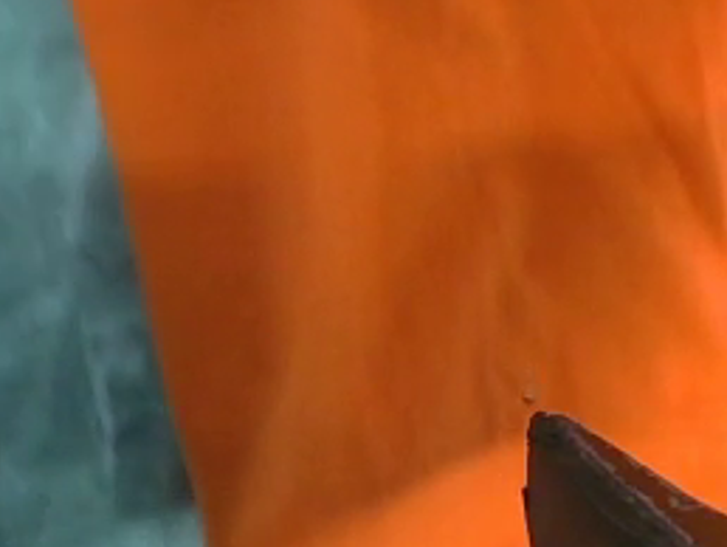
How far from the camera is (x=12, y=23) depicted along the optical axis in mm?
132

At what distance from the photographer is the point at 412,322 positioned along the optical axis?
0.169 metres

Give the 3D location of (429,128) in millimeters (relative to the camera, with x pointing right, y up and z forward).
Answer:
(9, 21, 161)

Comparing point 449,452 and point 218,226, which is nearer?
point 218,226

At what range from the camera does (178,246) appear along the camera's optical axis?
0.148 meters

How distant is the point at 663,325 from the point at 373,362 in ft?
0.163

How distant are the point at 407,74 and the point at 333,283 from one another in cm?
3.1

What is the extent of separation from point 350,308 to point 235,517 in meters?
0.036

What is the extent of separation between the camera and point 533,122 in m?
0.167

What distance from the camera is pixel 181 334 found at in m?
0.152

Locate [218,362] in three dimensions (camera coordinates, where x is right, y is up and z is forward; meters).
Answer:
(-0.021, -0.013, 0.155)

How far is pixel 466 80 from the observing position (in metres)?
0.160

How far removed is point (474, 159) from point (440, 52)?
0.018m

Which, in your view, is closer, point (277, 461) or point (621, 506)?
point (621, 506)

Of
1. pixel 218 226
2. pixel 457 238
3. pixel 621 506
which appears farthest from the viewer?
pixel 457 238

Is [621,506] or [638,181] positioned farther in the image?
[638,181]

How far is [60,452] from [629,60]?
0.103 metres

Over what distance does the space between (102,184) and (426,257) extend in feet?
0.166

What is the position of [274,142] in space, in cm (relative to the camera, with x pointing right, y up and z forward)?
(-1.2, 1.7, 14.8)

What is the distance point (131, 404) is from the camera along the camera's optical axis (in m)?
0.159

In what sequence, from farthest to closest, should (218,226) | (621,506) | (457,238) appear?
(457,238) > (218,226) > (621,506)

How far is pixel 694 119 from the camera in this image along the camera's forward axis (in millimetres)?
177

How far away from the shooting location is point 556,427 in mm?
138
